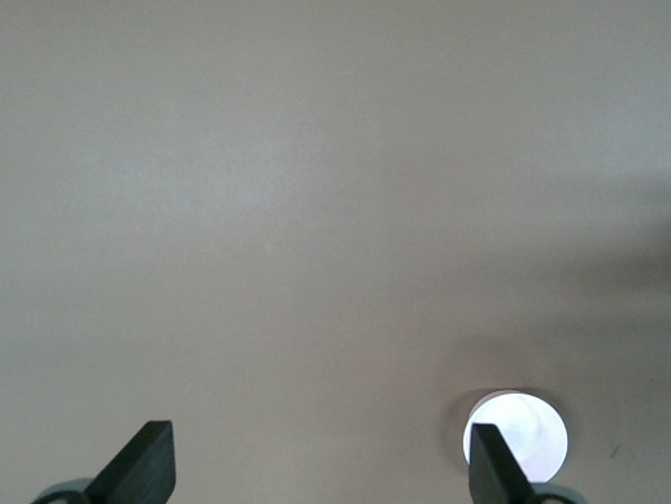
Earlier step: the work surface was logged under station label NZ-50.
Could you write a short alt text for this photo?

A round white object sits on a plain greyish surface beside one of two black gripper fingers.

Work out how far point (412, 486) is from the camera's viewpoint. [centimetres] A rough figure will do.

I'd say 64 cm.

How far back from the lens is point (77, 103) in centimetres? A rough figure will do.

That's 64 cm.

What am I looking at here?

This is a view down onto a mostly bare, greyish surface, with two dark gripper fingers at the bottom and a round white object partly behind the right one.

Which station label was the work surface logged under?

Station label NZ-50

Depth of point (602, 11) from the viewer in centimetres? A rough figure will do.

About 56 cm from the camera.

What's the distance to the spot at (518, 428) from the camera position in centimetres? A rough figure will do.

61 cm, roughly.

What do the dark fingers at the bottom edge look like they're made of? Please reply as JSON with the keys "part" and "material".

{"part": "gripper fingers", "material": "probably black plastic or rubber"}

